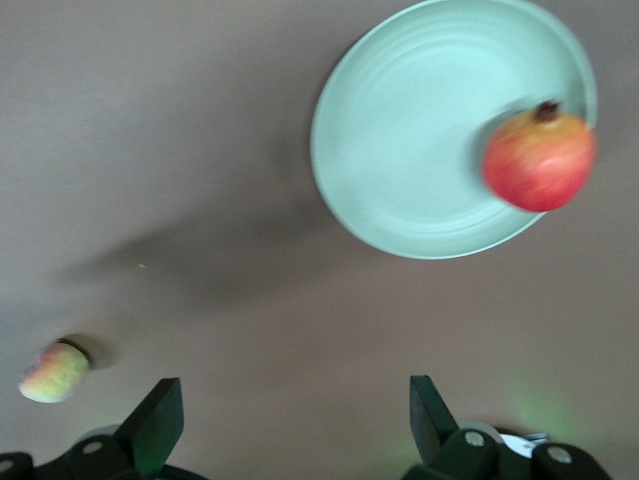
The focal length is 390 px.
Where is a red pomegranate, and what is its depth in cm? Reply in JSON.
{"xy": [538, 160], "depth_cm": 27.4}
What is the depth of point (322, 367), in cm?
53.0
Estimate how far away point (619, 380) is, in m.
0.496
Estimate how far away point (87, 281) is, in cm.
47.7
